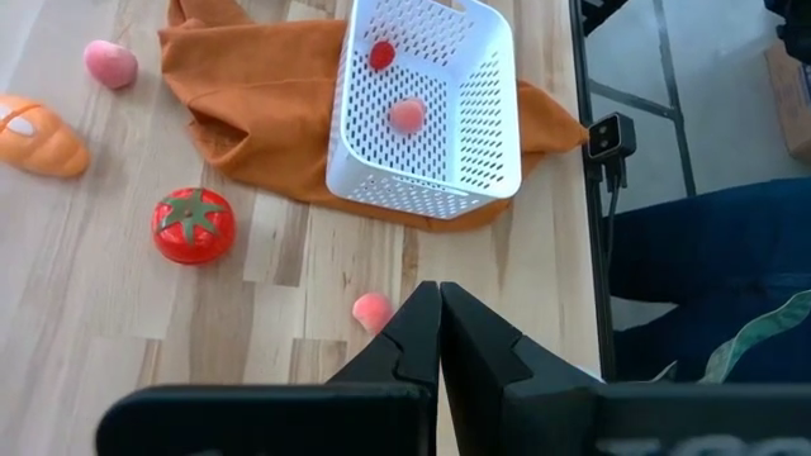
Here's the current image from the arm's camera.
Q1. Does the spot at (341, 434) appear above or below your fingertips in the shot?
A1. below

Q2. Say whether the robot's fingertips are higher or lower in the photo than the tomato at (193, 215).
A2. lower

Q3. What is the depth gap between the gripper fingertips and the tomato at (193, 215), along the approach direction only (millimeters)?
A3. 163mm

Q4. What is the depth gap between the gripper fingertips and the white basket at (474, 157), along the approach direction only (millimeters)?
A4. 292mm

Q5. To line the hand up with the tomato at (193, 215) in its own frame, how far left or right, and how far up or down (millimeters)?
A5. left by 154mm / down by 28mm

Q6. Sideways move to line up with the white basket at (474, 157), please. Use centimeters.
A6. right by 5.1cm

